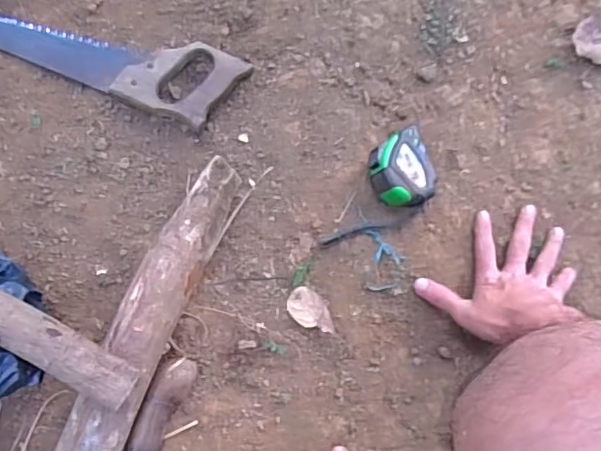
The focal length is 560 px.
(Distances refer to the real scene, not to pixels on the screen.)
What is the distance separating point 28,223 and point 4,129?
108 millimetres

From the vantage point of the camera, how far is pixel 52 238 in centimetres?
59.4

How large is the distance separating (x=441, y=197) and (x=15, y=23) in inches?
20.79

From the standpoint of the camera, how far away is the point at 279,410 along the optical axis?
601 millimetres

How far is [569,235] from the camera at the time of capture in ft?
2.23

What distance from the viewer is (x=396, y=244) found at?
64.7 centimetres

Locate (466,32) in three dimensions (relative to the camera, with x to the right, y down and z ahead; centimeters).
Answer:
(19.2, -22.7, 71.9)

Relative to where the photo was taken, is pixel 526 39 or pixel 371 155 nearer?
pixel 371 155

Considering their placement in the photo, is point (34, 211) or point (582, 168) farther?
point (582, 168)

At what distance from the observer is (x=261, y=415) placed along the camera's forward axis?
597 mm

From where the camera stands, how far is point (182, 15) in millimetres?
659

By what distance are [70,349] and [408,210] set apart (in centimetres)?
38.8

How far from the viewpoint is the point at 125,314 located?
0.53 m

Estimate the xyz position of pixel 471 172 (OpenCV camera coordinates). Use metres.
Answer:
(0.192, -0.059, 0.690)

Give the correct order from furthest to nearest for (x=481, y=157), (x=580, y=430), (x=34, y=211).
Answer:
(x=481, y=157)
(x=34, y=211)
(x=580, y=430)

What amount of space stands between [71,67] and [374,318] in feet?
1.45

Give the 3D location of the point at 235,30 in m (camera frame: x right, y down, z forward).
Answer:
(-0.079, -0.227, 0.670)

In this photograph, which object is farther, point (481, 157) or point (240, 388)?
point (481, 157)

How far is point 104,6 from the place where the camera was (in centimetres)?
64.5

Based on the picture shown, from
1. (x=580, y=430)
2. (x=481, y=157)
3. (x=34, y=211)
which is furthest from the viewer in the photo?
(x=481, y=157)

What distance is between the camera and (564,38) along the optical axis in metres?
0.73

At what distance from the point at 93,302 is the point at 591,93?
2.047ft

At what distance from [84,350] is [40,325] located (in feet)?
0.15
